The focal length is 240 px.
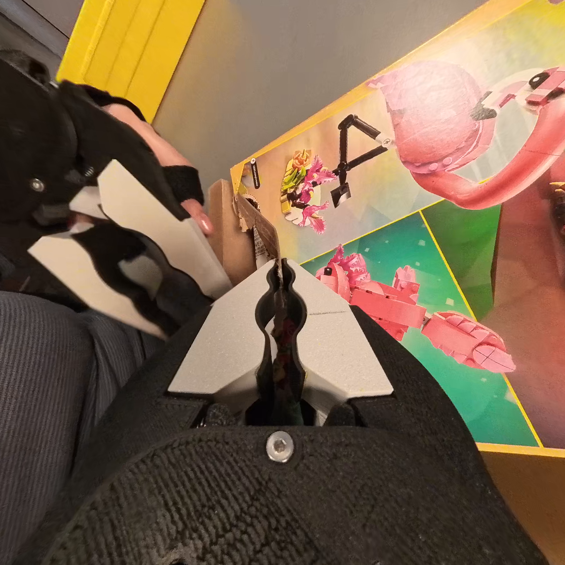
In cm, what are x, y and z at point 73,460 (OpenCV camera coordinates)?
(-20.3, 17.2, 22.9)

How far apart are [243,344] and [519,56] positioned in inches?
6.50

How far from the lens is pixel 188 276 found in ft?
0.446

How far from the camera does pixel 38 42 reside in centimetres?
169.4

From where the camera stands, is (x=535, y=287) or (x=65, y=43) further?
(x=65, y=43)

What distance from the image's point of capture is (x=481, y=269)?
3.89 inches

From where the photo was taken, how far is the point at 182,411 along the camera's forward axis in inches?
2.39

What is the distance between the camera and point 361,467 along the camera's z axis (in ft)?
0.154

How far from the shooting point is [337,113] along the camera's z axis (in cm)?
15.0

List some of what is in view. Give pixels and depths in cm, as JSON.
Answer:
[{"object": "box", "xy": [458, 275], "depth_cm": 10.3}, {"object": "grey bench", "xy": [275, 76], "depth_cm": 27.3}]

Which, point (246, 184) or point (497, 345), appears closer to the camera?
point (497, 345)

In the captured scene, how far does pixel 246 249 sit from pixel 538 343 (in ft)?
0.496

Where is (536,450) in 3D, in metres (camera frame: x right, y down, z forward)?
(0.087, 0.058, 0.081)

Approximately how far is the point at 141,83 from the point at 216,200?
0.389 m

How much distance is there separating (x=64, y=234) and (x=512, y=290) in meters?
0.216

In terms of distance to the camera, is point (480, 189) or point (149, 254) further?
point (149, 254)

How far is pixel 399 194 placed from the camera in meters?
0.123

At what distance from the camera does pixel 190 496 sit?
0.043 meters
